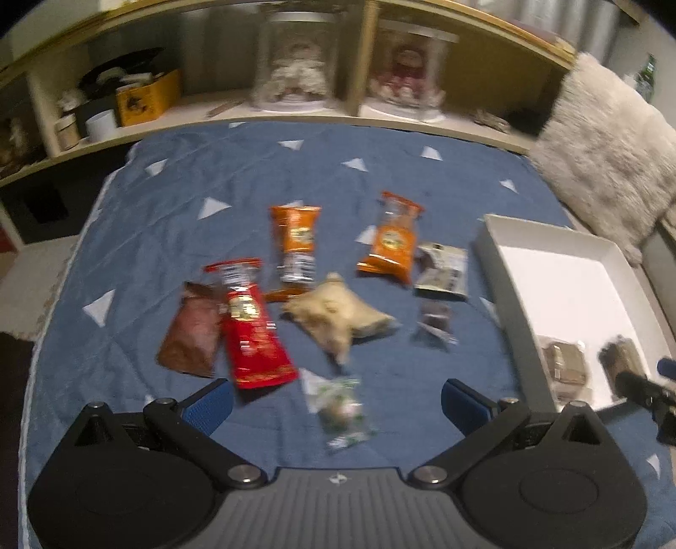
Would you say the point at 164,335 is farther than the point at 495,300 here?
No

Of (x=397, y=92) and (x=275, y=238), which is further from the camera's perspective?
(x=397, y=92)

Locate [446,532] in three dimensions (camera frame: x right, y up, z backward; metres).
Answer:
(0.019, -0.039, -0.043)

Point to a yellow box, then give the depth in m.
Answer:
(145, 99), 0.464 m

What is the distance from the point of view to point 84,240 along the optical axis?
1.019 feet

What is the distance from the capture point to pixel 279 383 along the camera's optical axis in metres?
0.255

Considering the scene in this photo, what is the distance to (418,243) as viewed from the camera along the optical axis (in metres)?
0.382

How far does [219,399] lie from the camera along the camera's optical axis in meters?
0.118

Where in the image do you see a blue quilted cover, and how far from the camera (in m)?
(237, 178), 0.394 m

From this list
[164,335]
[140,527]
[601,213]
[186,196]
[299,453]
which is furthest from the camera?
[601,213]

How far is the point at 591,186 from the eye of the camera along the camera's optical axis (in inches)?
17.83

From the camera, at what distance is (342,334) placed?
275mm

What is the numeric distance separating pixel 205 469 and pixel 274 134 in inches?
20.78

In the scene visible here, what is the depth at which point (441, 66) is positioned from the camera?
46.9 centimetres

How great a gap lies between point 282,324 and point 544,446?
0.258 meters

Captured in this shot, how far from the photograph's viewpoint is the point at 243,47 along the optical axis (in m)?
0.567

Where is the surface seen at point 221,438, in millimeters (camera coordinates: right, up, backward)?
(-94, -106, -229)

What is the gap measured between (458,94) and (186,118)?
716 mm

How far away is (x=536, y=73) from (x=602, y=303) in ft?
2.530
